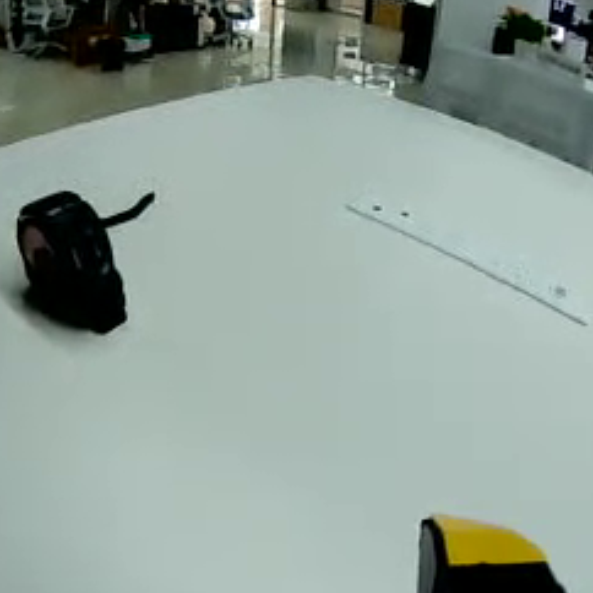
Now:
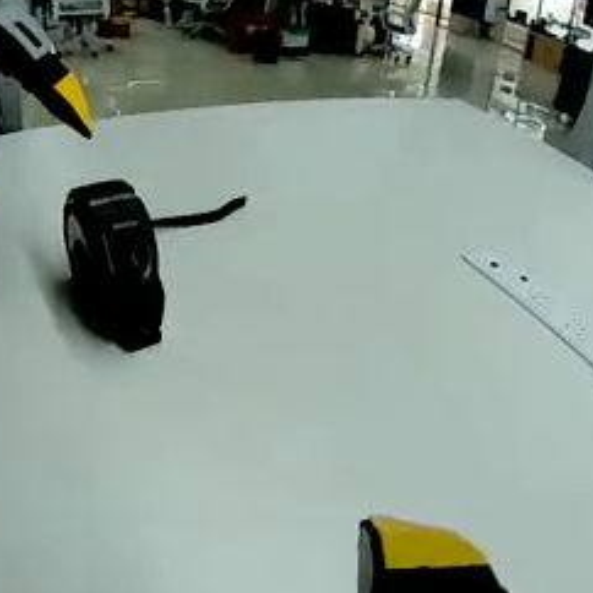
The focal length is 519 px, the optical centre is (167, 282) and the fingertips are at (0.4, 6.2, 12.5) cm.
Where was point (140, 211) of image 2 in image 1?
[91, 213]
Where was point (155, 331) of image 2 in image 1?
[121, 313]
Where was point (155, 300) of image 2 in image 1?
[116, 287]
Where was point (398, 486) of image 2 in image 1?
[353, 422]
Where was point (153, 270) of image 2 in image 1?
[109, 263]
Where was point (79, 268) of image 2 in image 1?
[39, 274]
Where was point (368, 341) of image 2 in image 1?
[293, 288]
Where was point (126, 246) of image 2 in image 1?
[89, 243]
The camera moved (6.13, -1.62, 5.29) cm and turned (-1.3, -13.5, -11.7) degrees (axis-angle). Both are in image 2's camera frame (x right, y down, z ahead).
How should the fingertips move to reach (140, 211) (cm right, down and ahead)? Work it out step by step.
In image 1: (91, 213)
Lens distortion: small
Corrected for the turn = (91, 213) rotated by (1.3, 13.5, 11.7) degrees = (230, 200)
Disparity in x = 230 - 140 = 90 px
Pixels from centre = 230 - 167 = 63 px
Depth = (focal length * move right - pixels from centre * move ahead) / disparity = (519 * 6.13 - 63 * 5.29) / 90 = (3181.47 - 333.27) / 90 = 2848.2 / 90 = 31.6 cm
Right of the camera = (x - centre x) * depth / focal length = (140 - 167) * 31.6 / 519 = -1.6 cm
Down from the camera = (y - centre y) * depth / focal length = (211 - 282) * 31.6 / 519 = -4.3 cm
Offset = (right, down, depth) - fingertips = (-1.6, -4.3, 31.6) - (0.4, 6.2, 12.5) = (-2.0, -10.5, 19.1) cm
Is that point where the fingertips would close? no
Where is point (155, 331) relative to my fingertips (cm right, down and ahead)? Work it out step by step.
In image 1: (121, 313)
Lens distortion: small
Corrected for the turn = (121, 313) rotated by (1.3, 13.5, 11.7) degrees = (239, 304)
Disparity in x = 239 - 155 = 84 px
Pixels from centre = 239 - 167 = 72 px
Depth = (focal length * move right - pixels from centre * move ahead) / disparity = (519 * 6.13 - 72 * 5.29) / 84 = (3181.47 - 380.88) / 84 = 2800.59 / 84 = 33.3 cm
Right of the camera = (x - centre x) * depth / focal length = (155 - 167) * 33.3 / 519 = -0.8 cm
Down from the camera = (y - centre y) * depth / focal length = (331 - 282) * 33.3 / 519 = 3.1 cm
Offset = (right, down, depth) - fingertips = (-0.8, 3.1, 33.3) - (0.4, 6.2, 12.5) = (-1.2, -3.1, 20.8) cm
Is that point where the fingertips would close? no
